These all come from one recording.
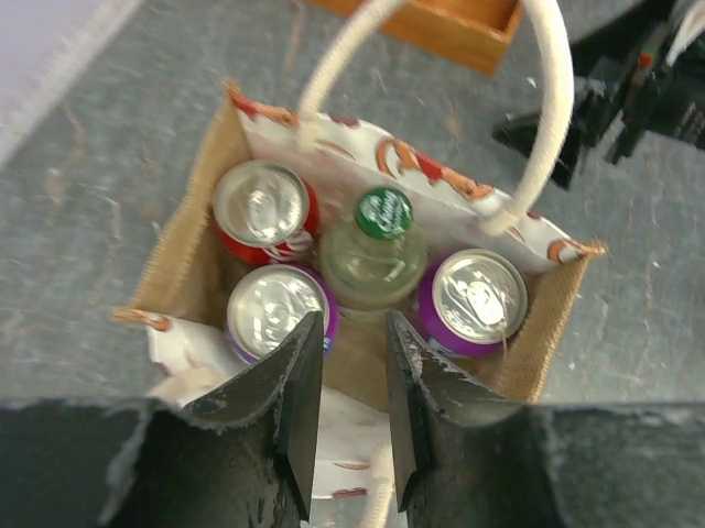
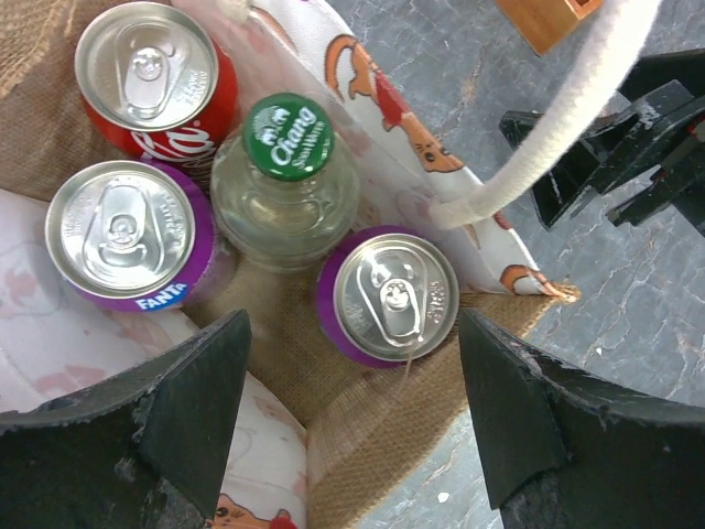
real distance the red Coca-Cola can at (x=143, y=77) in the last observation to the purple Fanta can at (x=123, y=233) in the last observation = 6 centimeters
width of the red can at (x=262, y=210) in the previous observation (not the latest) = 6 centimeters
